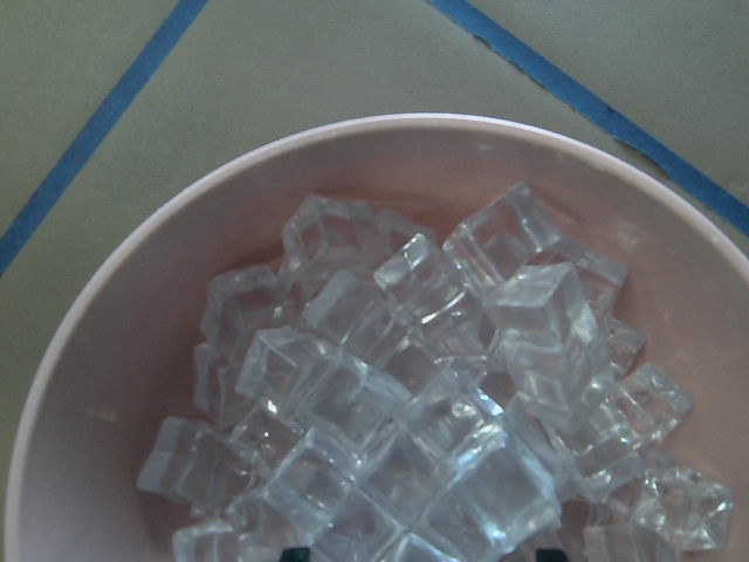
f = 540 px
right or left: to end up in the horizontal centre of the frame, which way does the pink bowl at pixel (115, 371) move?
Right.
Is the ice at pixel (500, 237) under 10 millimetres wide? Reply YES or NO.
NO.
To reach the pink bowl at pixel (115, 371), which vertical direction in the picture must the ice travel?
Down.
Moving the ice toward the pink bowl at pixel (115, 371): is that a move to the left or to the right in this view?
Left.
